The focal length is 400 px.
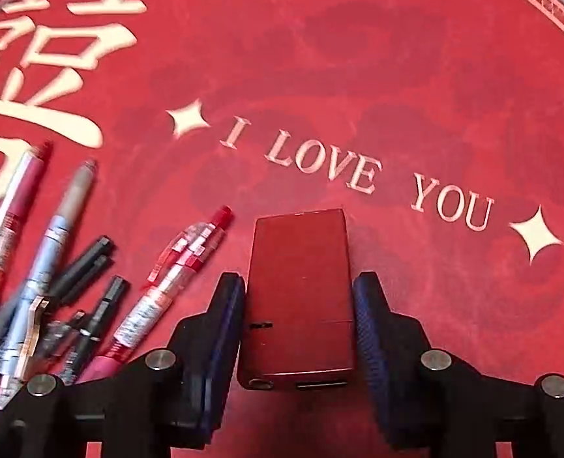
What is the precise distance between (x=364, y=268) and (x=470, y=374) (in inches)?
4.10

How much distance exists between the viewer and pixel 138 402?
6.7 cm

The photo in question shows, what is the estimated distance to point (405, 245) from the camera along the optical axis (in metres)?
0.17

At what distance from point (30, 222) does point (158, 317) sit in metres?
0.11

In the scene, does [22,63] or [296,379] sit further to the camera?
[22,63]

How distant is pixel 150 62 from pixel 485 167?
219 mm

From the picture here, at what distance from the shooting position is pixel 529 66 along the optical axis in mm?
205

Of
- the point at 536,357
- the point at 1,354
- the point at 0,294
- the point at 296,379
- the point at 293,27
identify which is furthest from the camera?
the point at 293,27

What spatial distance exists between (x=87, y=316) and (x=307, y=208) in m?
0.12

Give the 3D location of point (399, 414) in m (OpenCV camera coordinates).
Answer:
(0.021, 0.035, 0.067)

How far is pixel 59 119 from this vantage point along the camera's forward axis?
0.24m

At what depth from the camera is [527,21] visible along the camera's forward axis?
0.22m

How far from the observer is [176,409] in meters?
0.07

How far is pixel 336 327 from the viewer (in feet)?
0.35

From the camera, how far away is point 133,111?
0.23 meters

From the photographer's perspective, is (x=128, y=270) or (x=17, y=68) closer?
(x=128, y=270)

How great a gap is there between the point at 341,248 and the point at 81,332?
5.10 inches

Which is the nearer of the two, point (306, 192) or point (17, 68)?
point (306, 192)

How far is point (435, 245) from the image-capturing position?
17.3 centimetres

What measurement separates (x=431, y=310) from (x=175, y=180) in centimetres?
14.1

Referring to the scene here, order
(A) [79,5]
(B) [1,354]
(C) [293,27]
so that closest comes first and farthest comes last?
(B) [1,354] → (C) [293,27] → (A) [79,5]

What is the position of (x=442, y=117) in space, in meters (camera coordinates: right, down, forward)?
(0.086, -0.058, 0.198)

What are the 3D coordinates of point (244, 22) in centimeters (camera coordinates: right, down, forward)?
(-2.7, -14.0, 24.8)
